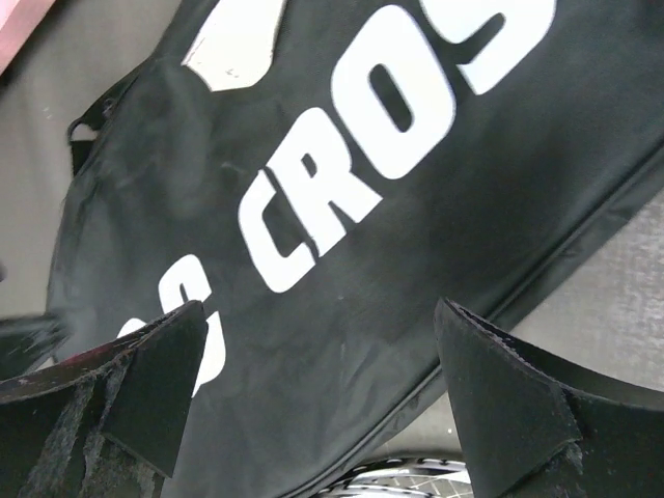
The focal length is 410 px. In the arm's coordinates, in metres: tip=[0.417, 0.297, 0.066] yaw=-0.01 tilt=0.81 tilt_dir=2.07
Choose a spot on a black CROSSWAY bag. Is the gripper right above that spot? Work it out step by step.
Black CROSSWAY bag: at (314, 168)
Going straight down, the gripper lands at: (364, 282)
Gap right in the image ≈ -0.022 m
Gap up in the image ≈ 0.050 m
Image right, in the arm's axes = (cos(yaw), sin(yaw)) = (cos(-0.01), sin(-0.01)) = (1.000, -0.010)
Image up, in the arm's axes = (-sin(yaw), cos(yaw)) = (0.010, 1.000)
Move = gap right · image right + gap up · image up = -0.022 · (1.000, -0.010) + 0.050 · (0.010, 1.000) = (-0.021, 0.050) m
Target = tip + move = (0.417, 0.297) + (-0.021, 0.050) = (0.396, 0.347) m
Length of the move = √((-0.021)² + 0.050²) = 0.054 m
Lined up (within 0.02 m)? 0.054 ≥ 0.02, so no
